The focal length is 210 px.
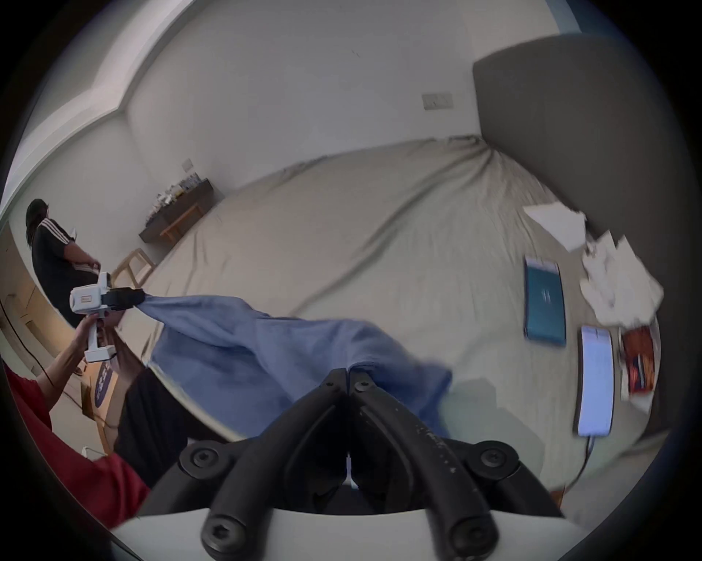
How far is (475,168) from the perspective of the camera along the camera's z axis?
58.1cm

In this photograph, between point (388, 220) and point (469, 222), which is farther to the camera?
point (388, 220)

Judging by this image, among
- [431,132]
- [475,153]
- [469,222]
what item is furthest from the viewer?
[431,132]

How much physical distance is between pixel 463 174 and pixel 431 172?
0.11 meters

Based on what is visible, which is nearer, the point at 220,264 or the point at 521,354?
the point at 521,354

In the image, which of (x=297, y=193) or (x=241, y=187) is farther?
(x=241, y=187)

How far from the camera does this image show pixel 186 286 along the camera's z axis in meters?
0.59

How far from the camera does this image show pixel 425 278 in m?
0.33

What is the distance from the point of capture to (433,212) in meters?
0.46

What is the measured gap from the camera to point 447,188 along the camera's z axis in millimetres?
524

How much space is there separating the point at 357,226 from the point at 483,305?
34.5cm

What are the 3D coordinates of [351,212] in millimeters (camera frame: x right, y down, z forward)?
(0, -197, 569)

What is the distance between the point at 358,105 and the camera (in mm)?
961

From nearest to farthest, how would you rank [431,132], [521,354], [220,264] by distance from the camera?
1. [521,354]
2. [220,264]
3. [431,132]

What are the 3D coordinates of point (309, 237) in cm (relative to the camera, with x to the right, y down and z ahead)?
(-11.0, -11.5, 53.4)

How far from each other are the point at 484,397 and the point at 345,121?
144.6 cm

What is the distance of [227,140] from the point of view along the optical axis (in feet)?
4.01

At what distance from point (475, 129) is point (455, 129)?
129 mm

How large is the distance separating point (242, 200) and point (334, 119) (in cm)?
78.1

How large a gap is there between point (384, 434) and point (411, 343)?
0.22 metres

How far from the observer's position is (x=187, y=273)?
2.163ft

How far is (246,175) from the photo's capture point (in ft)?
4.82

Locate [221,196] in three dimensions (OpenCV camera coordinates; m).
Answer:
(-1.270, -0.833, 1.669)
